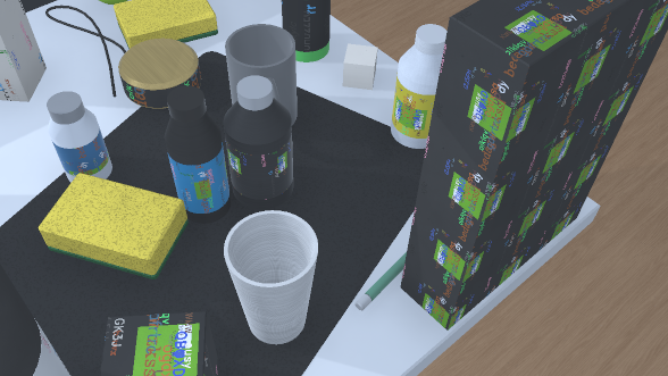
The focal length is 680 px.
Range to the cube at (359, 66) in cm?
Answer: Approx. 75.0cm.
Find the distance between the surface at (653, 14) and the camera. Give it in cm.
Answer: Approx. 44.7cm.
Is the surface at (163, 256) located more distant from the camera compared to the can at (158, 70)? True or false?
Answer: False.
Figure out whether the surface at (258, 89) or the sponge at (167, 17) is nearer the camera.
Answer: The surface at (258, 89).
Of the two, the surface at (182, 262) and the surface at (317, 98), which is closest to the camera?
Answer: The surface at (182, 262).
What's nearer the camera in this picture, the surface at (645, 16) or the surface at (225, 178)?
Answer: The surface at (645, 16).
If I drew a straight line from the surface at (163, 256) to the can at (158, 70), how long would it be in cm?
Answer: Approx. 22.7cm.
